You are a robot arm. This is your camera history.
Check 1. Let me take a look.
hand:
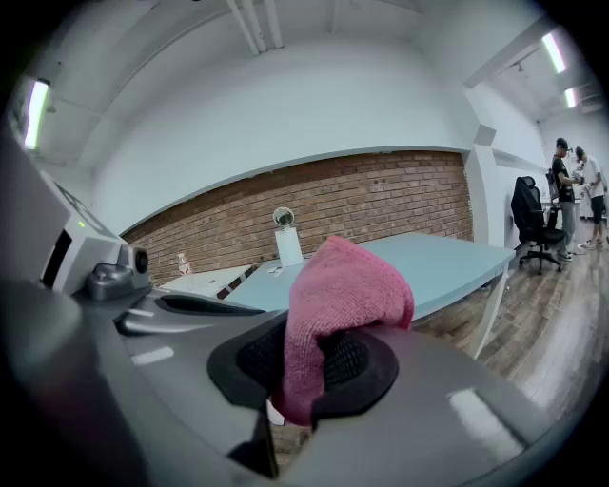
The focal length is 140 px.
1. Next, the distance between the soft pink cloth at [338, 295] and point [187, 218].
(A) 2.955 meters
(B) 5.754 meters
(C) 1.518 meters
C
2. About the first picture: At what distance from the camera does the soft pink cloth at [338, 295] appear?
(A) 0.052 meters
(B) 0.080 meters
B
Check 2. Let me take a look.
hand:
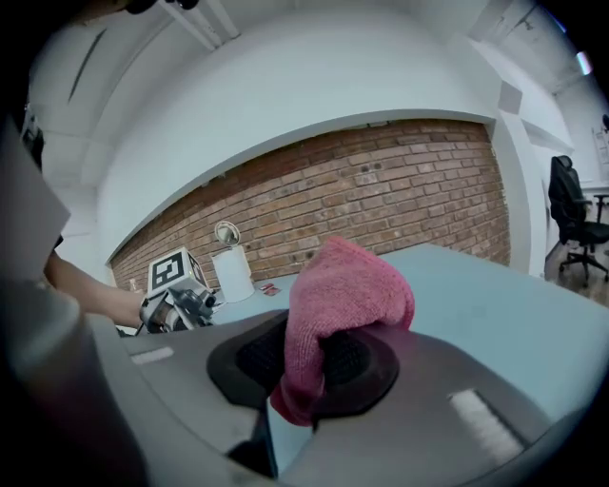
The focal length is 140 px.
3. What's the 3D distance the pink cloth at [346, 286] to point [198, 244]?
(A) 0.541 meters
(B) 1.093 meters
B
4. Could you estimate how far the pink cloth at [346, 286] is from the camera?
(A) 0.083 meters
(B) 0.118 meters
A
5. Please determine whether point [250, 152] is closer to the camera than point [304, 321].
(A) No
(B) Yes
A
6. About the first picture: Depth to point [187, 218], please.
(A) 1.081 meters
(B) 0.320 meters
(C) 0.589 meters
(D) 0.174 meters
A
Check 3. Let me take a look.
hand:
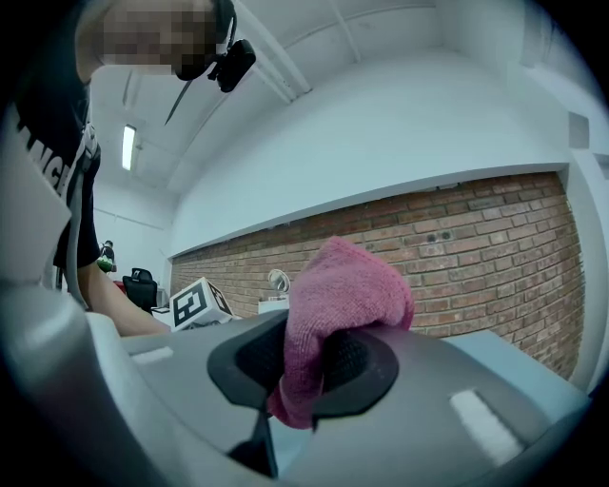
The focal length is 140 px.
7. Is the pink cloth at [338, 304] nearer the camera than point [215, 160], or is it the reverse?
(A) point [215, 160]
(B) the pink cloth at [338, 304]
B
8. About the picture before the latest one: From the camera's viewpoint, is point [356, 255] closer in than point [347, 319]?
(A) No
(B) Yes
A
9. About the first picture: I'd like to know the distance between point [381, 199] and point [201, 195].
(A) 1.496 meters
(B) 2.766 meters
A
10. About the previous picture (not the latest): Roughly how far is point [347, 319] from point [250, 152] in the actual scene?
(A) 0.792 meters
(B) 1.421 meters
A
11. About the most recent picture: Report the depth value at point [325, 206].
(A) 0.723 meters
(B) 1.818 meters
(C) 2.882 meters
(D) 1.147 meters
A
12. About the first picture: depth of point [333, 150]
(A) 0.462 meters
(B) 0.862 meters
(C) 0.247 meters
B
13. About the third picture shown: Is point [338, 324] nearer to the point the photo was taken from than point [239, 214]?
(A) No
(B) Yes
B
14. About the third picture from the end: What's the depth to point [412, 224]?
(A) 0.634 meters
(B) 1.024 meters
B
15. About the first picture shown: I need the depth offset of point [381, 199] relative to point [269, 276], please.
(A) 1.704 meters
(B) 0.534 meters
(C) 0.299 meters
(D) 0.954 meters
C
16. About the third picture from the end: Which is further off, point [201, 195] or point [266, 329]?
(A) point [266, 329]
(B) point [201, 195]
B
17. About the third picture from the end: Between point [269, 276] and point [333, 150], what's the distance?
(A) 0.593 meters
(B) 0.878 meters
B
